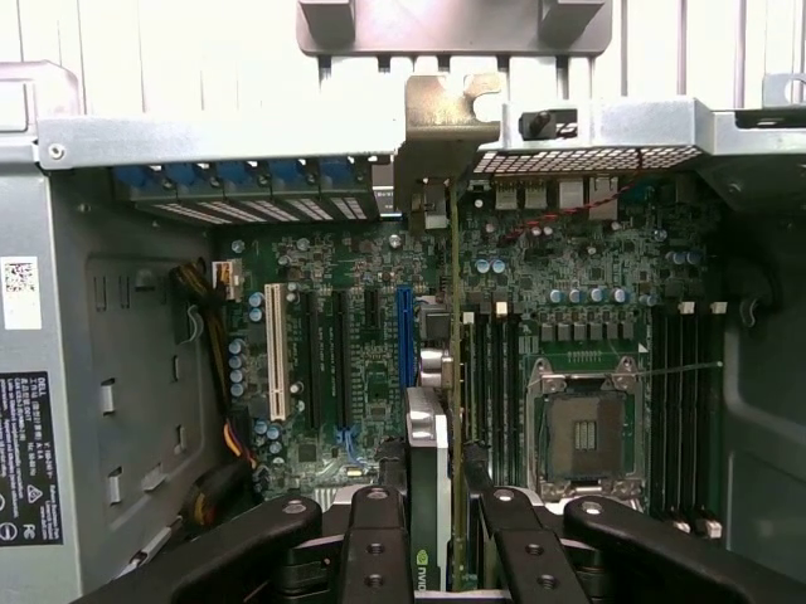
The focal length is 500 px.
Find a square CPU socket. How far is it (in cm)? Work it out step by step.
Pixel: (586, 422)
Endpoints: (585, 478), (587, 394)
Apparent size = √((587 - 585)² + (478 - 394)²) = 84 px
Actual size ≈ 5.6 cm
Depth = focal length · actual size / apparent size = 500 · 5.6 / 84 = 33.3 cm
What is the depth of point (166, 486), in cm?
24.8
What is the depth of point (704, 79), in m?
0.33
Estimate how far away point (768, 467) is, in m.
0.29
